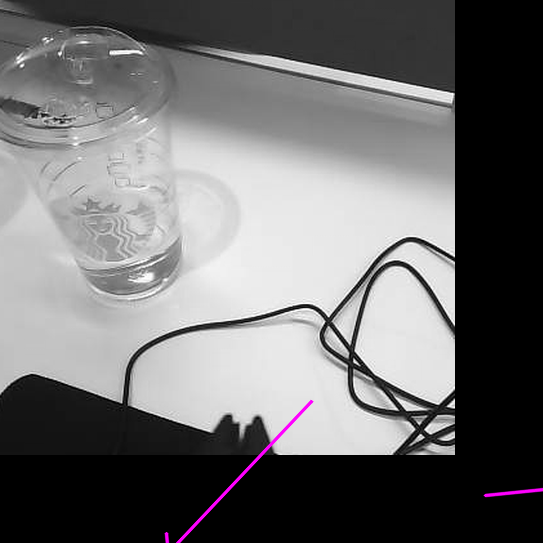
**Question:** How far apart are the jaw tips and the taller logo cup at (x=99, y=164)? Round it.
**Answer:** 22 cm

